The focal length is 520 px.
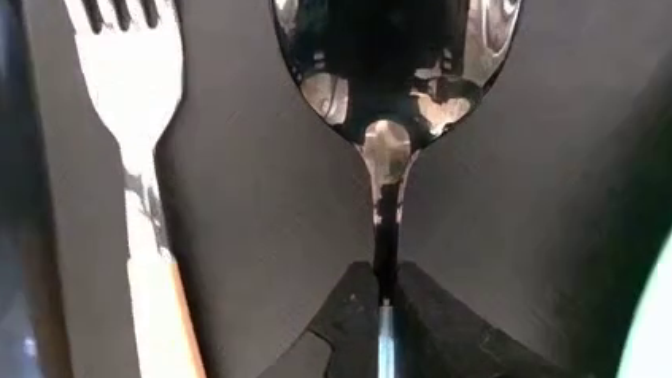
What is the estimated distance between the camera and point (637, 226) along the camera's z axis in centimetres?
12.6

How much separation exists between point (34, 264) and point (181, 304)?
39 millimetres

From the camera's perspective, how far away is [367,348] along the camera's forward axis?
0.066 m

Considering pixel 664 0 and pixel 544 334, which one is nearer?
pixel 664 0

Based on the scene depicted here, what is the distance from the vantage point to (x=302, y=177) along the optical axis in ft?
0.417

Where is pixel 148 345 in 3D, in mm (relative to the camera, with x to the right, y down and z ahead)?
(-51, 43, 138)

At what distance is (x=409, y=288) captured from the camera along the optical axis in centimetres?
8.8

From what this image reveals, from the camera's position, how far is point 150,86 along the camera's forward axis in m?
0.123

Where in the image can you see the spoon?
(399, 3)

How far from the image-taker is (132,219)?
132 millimetres

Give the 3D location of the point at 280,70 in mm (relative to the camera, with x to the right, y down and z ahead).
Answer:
(-13, -28, 121)

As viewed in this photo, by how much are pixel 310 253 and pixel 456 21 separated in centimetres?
6.7

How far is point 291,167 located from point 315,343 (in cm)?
6.5

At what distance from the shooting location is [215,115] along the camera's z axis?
0.125 metres

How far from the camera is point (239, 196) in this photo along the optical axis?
0.425 ft

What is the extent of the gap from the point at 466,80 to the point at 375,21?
0.064ft

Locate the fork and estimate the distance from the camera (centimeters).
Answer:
(129, 67), 12.3 centimeters
